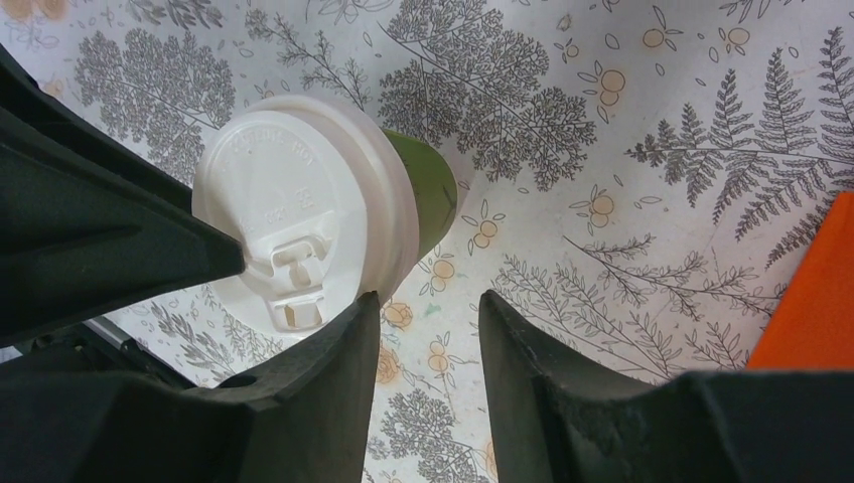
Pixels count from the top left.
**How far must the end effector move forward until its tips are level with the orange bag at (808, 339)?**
Approximately 0.9 cm.

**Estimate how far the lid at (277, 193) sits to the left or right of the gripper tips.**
Left: 5.1 cm.

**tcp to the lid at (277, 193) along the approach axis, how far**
Approximately 2.6 cm.

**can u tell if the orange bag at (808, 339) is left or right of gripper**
Right.

